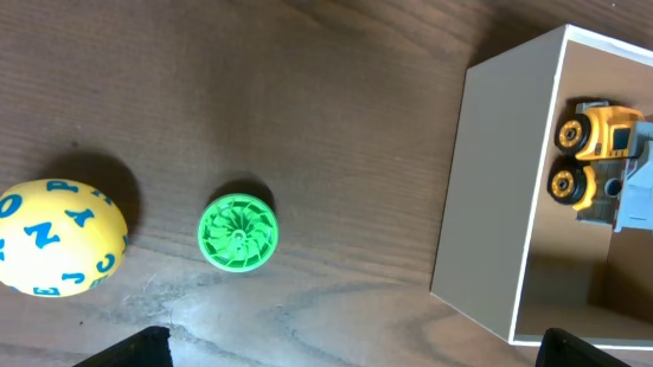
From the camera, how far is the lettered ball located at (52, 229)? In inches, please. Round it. 7in
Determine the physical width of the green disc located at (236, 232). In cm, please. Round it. 5cm
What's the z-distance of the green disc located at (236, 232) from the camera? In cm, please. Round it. 25cm
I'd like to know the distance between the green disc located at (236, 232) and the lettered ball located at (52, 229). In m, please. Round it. 0.10m
